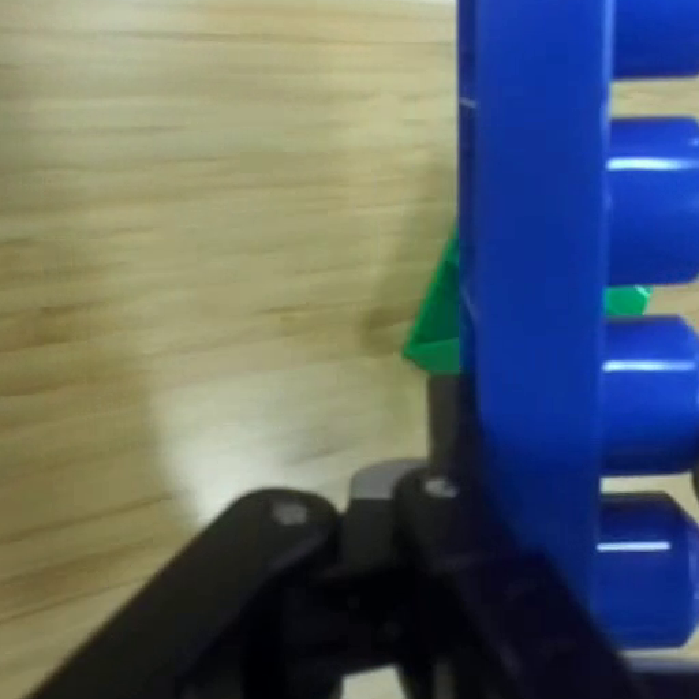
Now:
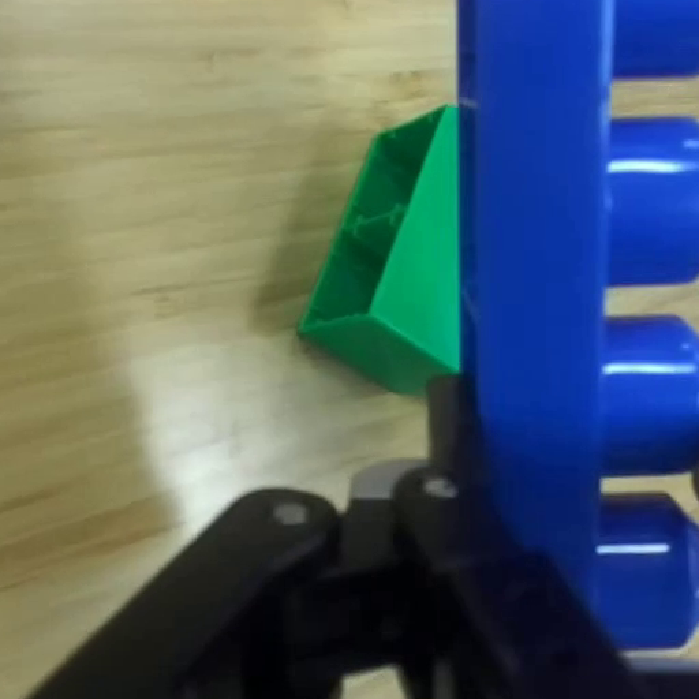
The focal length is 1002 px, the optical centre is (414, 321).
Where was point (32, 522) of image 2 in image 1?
[167, 518]
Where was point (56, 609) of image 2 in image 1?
hidden
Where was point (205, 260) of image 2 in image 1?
[323, 284]
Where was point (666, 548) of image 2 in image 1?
moved
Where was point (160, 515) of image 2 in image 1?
hidden
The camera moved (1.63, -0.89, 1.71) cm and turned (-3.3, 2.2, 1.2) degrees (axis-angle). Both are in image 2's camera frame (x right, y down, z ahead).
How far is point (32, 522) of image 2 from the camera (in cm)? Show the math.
In image 1: (167, 518)
Lens distortion: small
With the camera's turn undone = (167, 518) rotated by (3.3, -2.2, -1.2) degrees = (132, 466)
Parallax in x = 132 − 32 = 100 px
Pixels from centre = 132 − 414 = -282 px
Depth = (focal length × move right − pixels from centre × move ahead) ÷ parallax = (1002 × 1.63 − (-282) × 1.71) ÷ 100 = (1633.26 − (-482.22)) ÷ 100 = 2115.48 ÷ 100 = 21.2 cm
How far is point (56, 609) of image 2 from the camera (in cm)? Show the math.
In image 1: hidden, so can't triangulate
Depth by eye ≈ 20.9 cm
